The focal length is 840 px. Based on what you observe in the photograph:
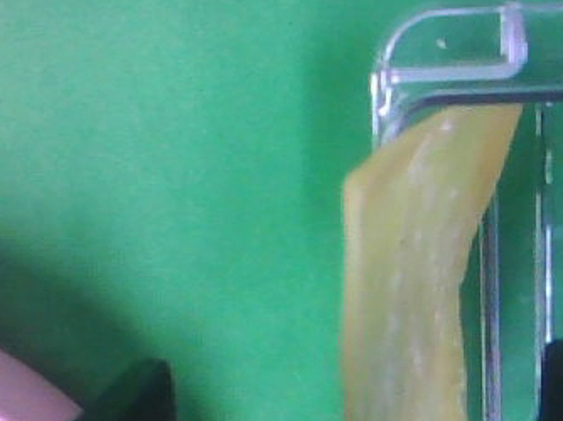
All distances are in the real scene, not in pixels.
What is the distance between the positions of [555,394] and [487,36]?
0.082 meters

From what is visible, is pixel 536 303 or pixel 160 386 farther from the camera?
pixel 536 303

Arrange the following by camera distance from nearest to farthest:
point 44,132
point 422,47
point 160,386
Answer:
point 160,386 → point 422,47 → point 44,132

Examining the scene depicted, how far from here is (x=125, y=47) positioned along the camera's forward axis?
18.0 centimetres

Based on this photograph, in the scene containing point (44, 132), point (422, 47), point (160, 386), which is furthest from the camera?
point (44, 132)

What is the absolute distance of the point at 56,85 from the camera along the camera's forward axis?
18.5 centimetres

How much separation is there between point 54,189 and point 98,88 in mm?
26

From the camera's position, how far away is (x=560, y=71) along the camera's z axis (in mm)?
164

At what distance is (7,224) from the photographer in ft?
0.645

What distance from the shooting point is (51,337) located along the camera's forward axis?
202mm

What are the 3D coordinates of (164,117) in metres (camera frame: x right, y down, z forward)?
(-0.025, -0.020, 0.183)

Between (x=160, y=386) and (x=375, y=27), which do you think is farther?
(x=375, y=27)

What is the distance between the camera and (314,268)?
0.608 feet

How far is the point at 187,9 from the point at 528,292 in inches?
3.66

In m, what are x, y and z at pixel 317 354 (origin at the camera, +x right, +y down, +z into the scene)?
(0.008, 0.032, 0.191)

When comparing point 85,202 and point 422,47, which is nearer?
point 422,47

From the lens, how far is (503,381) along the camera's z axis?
7.20 inches

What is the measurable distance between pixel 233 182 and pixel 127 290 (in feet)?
0.119

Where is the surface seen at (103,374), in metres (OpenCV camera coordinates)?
(-0.041, 0.038, 0.202)

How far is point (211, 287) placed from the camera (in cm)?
19.1

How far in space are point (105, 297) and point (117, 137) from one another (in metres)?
0.038

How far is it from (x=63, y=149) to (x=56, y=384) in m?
0.057

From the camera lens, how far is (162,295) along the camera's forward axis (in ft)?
0.636
